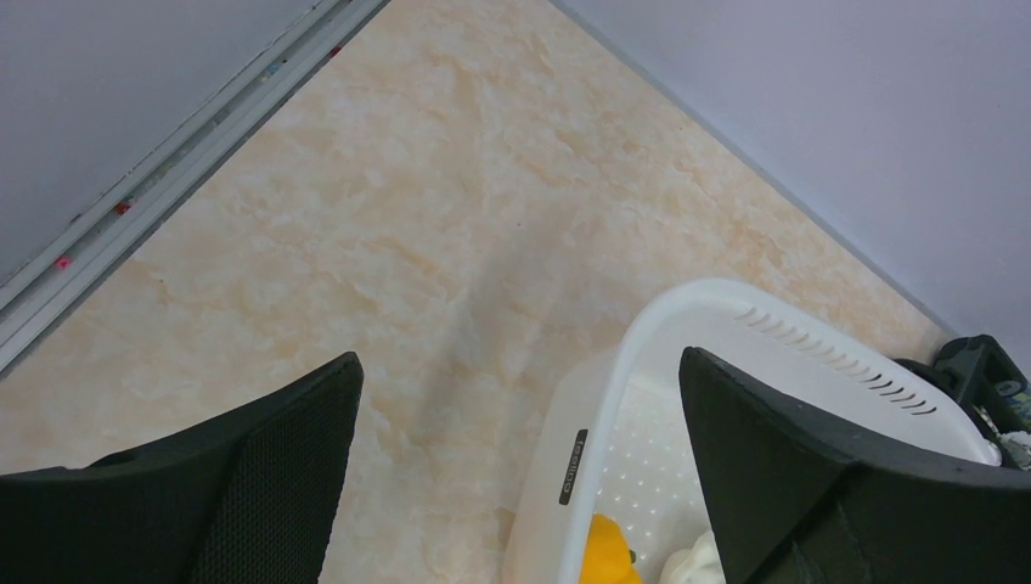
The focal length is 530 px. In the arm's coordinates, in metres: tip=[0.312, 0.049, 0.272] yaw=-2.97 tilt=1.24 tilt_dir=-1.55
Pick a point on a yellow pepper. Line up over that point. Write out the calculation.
Yellow pepper: pixel (613, 550)
Where the gripper would land: (381, 429)
Error right in the picture ≈ 0.143 m
Error up in the picture ≈ -0.076 m
Picture right, in the arm's axes = (cos(yaw), sin(yaw)) = (cos(-2.97), sin(-2.97)) = (-0.985, -0.171)
Picture up, in the arm's axes = (-sin(yaw), cos(yaw)) = (0.171, -0.985)
Move = error right × picture right + error up × picture up = 0.143 × (-0.985, -0.171) + (-0.076) × (0.171, -0.985) = (-0.154, 0.050) m
Target = tip + move = (0.312, 0.049) + (-0.154, 0.050) = (0.158, 0.099) m
Length of the move = √((-0.154)² + 0.050²) = 0.162 m
Lined up to begin with (within 0.02 m)? 0.162 ≥ 0.02, so no
